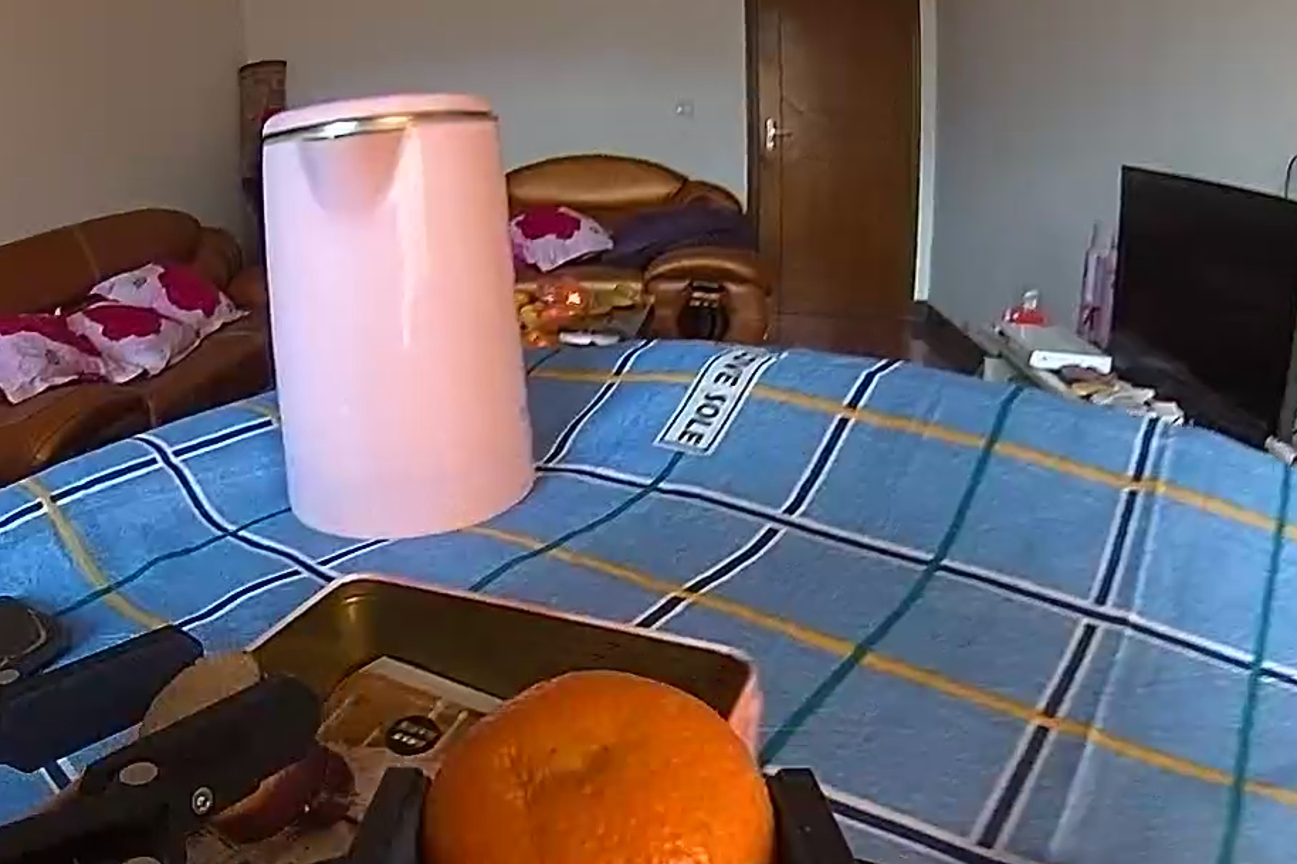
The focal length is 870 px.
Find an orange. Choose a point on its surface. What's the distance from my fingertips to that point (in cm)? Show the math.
Where the fingertips would meet: pixel (599, 805), depth: about 12.9 cm
Orange: pixel (593, 819), depth: about 9.5 cm
Ahead = object depth - fingertip depth = 9.5 - 12.9 = -3.4 cm
Right of the fingertips: about -0.1 cm
Down from the fingertips: about -0.8 cm
Straight-line distance = sqrt(ahead^2 + right^2 + down^2) = sqrt((-3.4)^2 + (-0.1)^2 + (-0.8)^2) = 3.5 cm
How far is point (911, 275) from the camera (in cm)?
412.7
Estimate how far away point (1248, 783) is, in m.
0.233
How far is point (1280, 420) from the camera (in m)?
1.181
